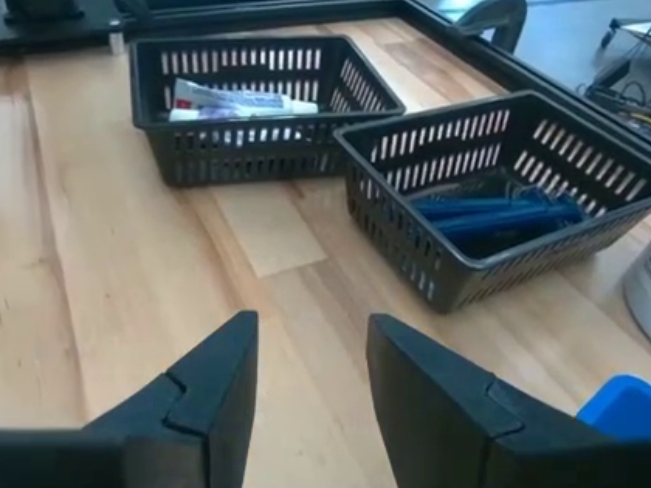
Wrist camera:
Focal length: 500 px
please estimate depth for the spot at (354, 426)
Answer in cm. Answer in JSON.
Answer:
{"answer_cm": 20.8}
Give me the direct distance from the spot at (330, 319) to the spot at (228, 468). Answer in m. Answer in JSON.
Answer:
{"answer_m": 0.175}
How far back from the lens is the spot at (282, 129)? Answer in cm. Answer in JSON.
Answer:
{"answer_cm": 28.5}
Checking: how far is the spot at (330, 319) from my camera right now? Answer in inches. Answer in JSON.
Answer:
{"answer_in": 9.7}
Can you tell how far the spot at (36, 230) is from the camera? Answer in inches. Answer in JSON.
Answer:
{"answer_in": 10.3}
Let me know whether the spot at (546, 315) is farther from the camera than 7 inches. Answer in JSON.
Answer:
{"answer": true}
